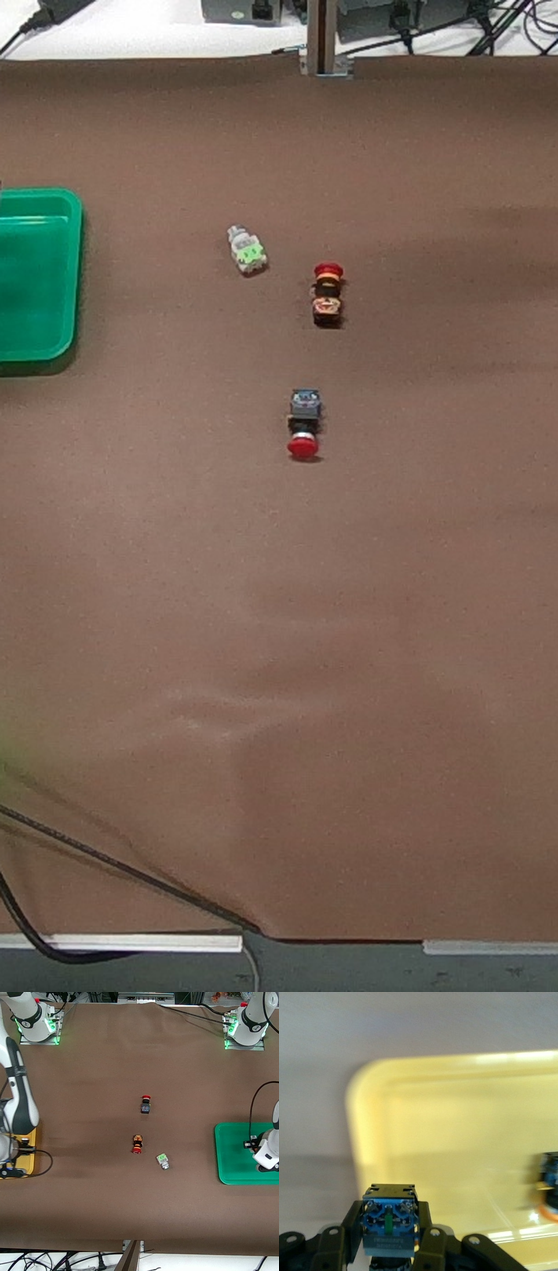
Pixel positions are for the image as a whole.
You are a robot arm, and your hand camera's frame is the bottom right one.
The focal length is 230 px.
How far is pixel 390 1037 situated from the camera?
7.70 inches

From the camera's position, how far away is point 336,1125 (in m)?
0.214

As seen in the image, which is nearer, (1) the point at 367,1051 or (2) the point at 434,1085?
(1) the point at 367,1051

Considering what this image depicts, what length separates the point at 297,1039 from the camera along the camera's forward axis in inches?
7.25

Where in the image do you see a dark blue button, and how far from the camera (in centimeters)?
[389,1220], 13.5 centimeters

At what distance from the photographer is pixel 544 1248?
300mm

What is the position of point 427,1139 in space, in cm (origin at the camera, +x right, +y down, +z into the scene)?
(1.0, 0.8, 23.5)

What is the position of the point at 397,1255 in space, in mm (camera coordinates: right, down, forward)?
(-13, 77, 137)

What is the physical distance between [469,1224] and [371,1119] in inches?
7.33

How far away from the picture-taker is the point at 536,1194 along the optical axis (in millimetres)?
283

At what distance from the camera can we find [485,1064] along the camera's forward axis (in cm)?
19.1

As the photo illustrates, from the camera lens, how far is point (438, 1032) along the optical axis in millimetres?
201

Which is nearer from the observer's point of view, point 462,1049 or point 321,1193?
point 462,1049

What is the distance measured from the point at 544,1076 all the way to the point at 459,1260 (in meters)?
0.202

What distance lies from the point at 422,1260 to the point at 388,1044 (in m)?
0.170

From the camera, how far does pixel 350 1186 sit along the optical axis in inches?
9.43

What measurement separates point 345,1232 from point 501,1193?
209mm
